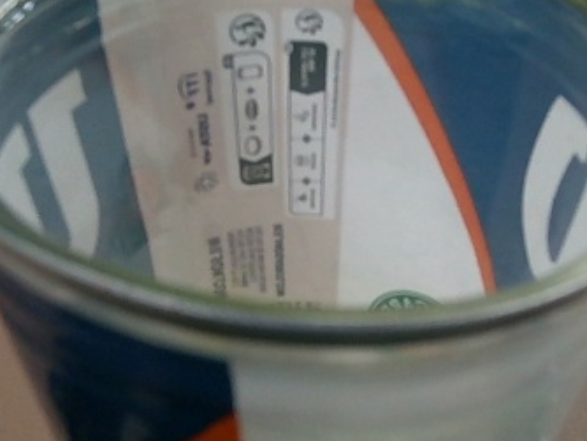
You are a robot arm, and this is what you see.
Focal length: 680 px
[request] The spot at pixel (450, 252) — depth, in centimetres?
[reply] Maybe 15.9 centimetres.
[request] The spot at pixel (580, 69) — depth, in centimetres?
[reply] Maybe 11.6 centimetres.
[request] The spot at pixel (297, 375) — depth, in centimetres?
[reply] Maybe 6.7 centimetres.
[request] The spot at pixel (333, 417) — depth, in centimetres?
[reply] Maybe 7.1 centimetres.
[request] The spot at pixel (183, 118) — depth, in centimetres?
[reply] Maybe 14.7 centimetres.
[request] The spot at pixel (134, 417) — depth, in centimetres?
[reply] Maybe 7.9 centimetres.
